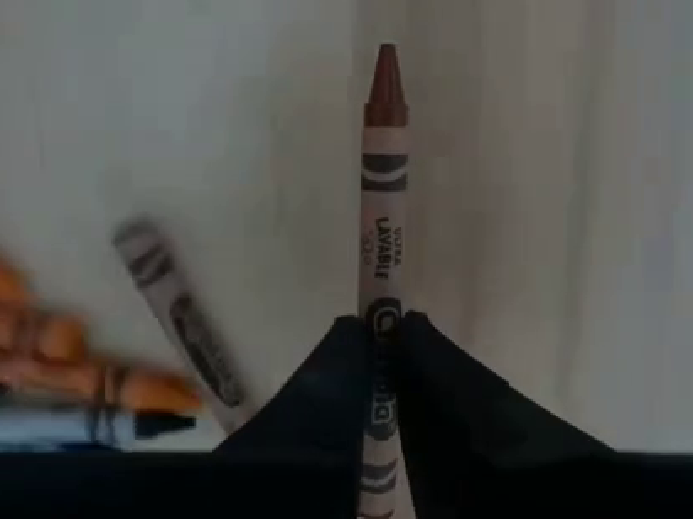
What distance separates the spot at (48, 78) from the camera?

117mm

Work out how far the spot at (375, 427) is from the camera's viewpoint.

103mm

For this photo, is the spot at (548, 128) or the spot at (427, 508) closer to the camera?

the spot at (427, 508)

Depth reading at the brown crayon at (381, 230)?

97mm

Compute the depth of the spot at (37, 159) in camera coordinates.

121mm

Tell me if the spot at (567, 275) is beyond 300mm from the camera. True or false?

false

